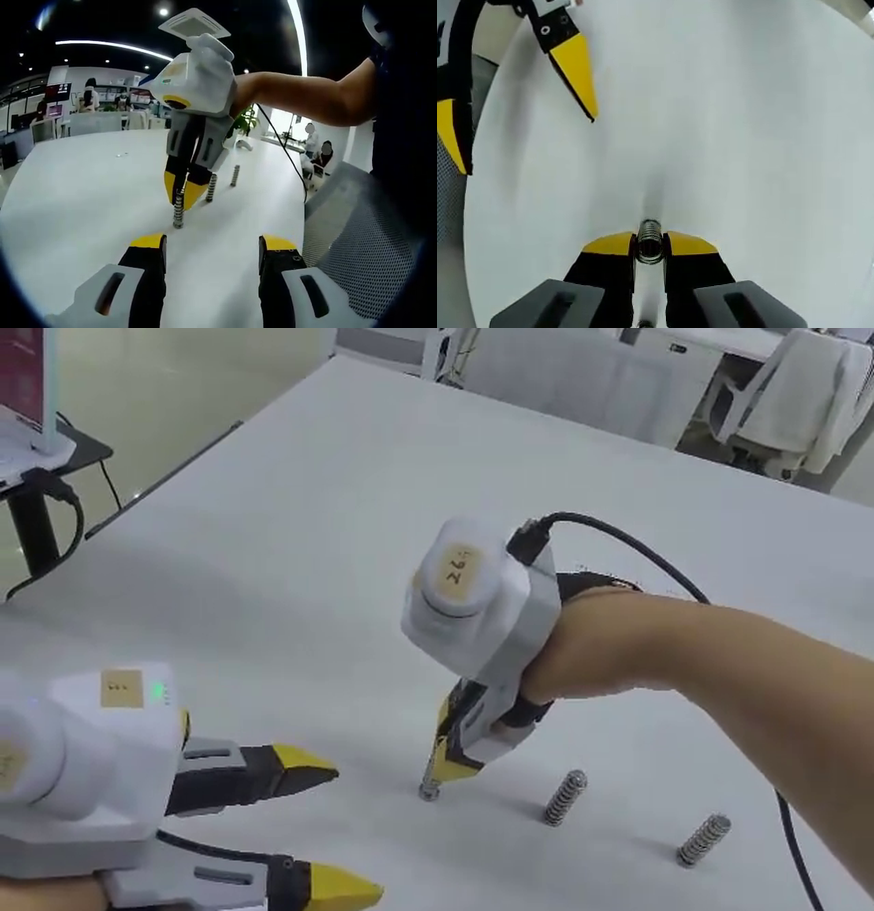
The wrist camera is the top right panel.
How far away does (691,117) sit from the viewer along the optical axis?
179mm

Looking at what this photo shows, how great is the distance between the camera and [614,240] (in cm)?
10.0

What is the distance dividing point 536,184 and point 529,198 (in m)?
0.015

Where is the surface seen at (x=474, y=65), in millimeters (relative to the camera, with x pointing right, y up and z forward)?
(-205, 106, 152)

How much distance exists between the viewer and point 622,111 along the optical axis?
176 millimetres

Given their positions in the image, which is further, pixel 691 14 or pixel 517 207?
pixel 691 14

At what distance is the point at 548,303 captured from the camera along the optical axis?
0.047m

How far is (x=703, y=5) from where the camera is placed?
0.200 metres

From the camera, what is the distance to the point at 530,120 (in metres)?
0.171

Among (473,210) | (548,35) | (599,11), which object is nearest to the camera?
(548,35)

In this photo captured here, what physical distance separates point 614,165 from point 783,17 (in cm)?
30.4

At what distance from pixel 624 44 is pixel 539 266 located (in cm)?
23.0

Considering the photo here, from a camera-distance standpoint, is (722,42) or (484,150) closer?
(484,150)

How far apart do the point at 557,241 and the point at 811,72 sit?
338 mm

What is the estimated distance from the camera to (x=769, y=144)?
0.180 meters

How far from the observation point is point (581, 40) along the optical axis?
9.9 cm

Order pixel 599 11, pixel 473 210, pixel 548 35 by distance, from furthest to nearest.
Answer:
pixel 599 11, pixel 473 210, pixel 548 35

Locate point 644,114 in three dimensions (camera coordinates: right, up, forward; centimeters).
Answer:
(-0.9, 4.2, 17.7)

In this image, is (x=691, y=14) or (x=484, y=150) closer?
(x=484, y=150)

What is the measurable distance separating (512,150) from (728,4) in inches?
11.98

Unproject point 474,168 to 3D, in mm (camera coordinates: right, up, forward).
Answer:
(-189, -12, 162)

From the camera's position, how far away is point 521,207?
161mm

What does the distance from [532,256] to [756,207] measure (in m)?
0.206
